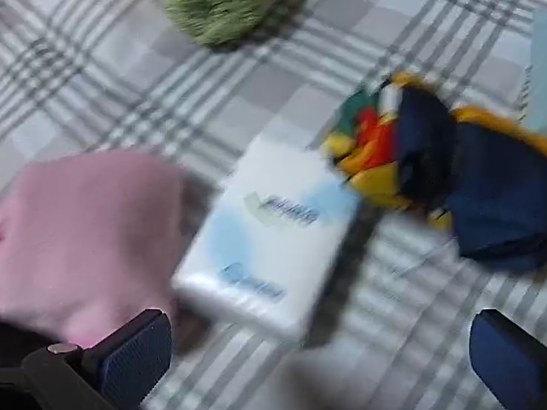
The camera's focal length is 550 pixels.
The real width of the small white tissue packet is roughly 0.05 metres.
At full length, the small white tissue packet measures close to 0.07 metres.
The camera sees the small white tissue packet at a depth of 0.19 metres.
